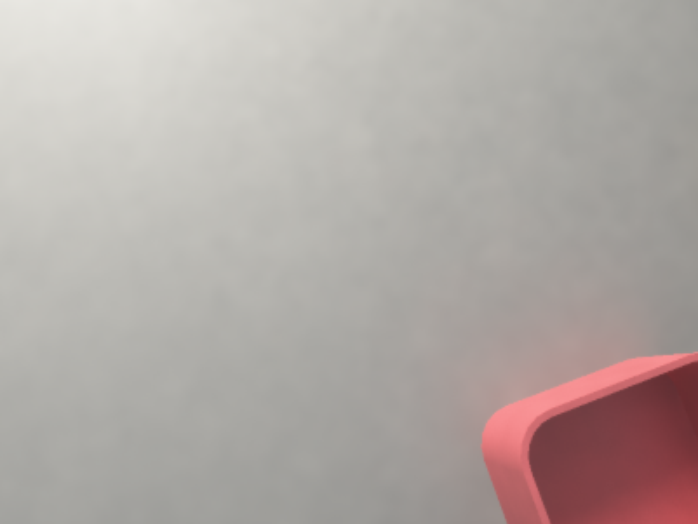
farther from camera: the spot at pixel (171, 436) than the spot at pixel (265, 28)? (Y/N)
N
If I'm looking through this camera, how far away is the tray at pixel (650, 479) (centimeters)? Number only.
24.5
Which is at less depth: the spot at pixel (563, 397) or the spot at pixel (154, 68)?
spot at pixel (563, 397)
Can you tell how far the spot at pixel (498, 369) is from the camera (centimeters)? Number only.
25.0
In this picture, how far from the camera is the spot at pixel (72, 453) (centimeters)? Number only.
22.4
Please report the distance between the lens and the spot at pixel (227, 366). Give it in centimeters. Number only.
23.7
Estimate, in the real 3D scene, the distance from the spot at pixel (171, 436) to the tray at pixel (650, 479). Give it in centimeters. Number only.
19.2
